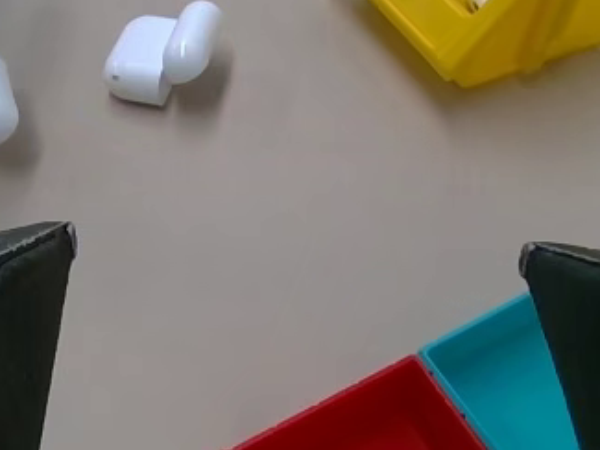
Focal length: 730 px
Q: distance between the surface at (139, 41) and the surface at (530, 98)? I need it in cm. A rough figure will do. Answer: 18 centimetres
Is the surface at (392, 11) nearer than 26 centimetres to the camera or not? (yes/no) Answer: no
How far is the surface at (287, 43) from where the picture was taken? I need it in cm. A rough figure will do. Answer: 36 centimetres
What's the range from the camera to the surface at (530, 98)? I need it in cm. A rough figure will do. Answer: 34 centimetres
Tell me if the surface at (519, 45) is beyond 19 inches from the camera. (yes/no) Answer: no
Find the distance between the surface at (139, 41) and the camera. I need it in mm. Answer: 323 millimetres
